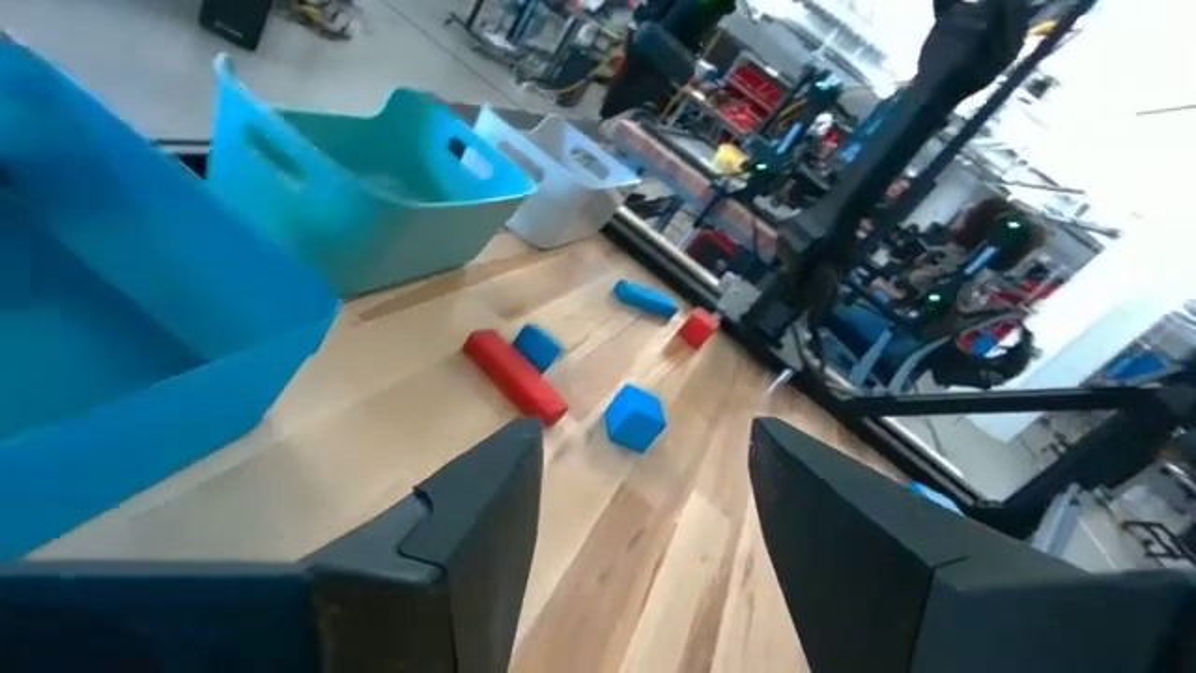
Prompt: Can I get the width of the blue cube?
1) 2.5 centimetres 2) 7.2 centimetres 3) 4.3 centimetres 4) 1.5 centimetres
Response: 3

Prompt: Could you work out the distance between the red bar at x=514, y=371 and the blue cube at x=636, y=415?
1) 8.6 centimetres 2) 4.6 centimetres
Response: 1

